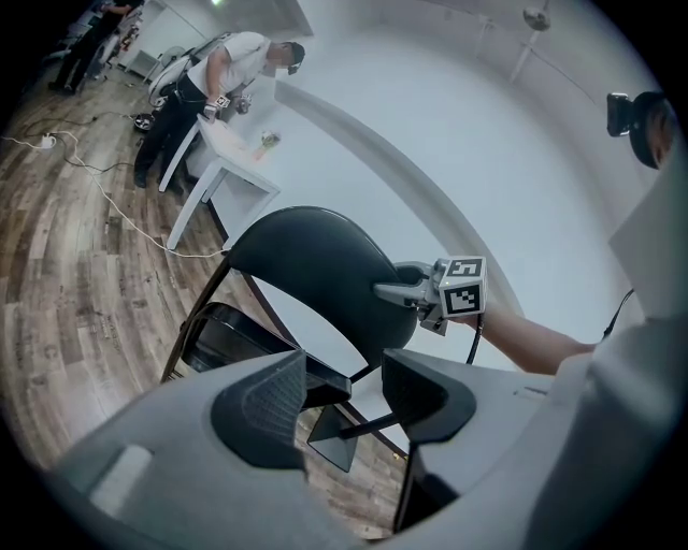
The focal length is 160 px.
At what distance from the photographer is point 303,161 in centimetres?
113.2

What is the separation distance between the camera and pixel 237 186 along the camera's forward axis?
51.25 inches

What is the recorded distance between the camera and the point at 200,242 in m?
1.10

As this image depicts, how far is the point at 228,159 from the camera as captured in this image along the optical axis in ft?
2.22

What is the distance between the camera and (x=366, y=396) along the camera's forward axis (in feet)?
3.63

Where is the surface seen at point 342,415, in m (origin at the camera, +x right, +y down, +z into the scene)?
(-0.009, 1.195, 1.093)

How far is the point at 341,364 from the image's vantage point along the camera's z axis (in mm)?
1137

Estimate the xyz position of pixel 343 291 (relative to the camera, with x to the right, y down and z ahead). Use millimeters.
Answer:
(0, 38, 313)

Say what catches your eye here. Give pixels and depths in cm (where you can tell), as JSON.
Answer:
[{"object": "seat", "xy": [231, 334]}, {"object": "backrest", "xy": [313, 270], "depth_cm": 29.1}]

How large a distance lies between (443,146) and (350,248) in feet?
3.49

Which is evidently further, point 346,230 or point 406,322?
point 406,322

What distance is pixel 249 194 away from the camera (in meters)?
1.25

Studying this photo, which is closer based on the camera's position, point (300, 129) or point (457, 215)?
point (457, 215)

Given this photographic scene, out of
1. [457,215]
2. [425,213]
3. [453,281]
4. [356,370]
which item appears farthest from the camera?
[356,370]

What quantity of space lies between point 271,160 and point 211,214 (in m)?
0.89

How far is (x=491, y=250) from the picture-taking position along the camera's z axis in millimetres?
743

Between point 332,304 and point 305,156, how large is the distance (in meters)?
1.32

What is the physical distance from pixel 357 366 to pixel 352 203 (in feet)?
3.88
